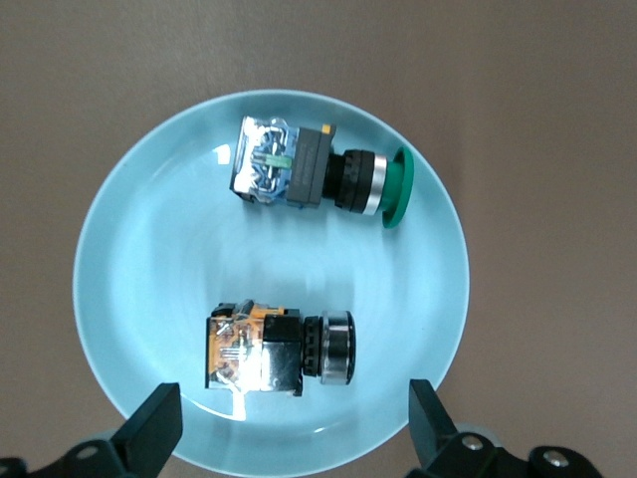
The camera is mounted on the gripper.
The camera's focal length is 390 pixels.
Find the depth of the orange switch located at (x=278, y=348).
0.171 m

Say the depth of pixel (x=232, y=38).
0.188 m

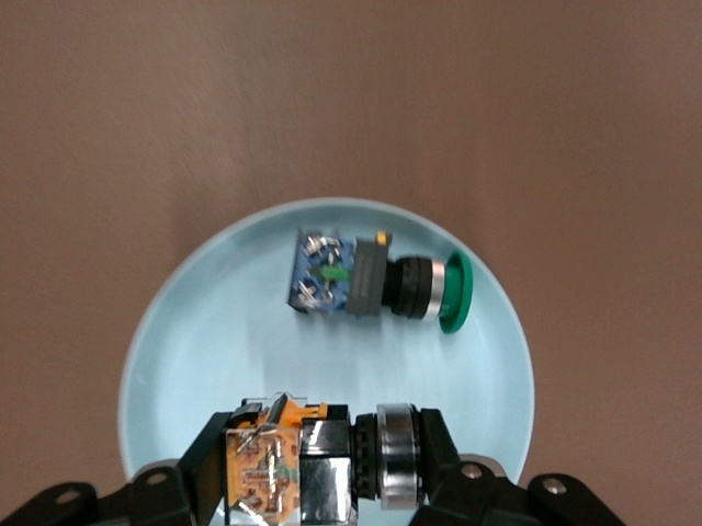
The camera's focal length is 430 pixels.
Find the depth of the orange switch located at (x=317, y=471).
0.124 m

Say the depth of pixel (x=449, y=24).
0.223 m

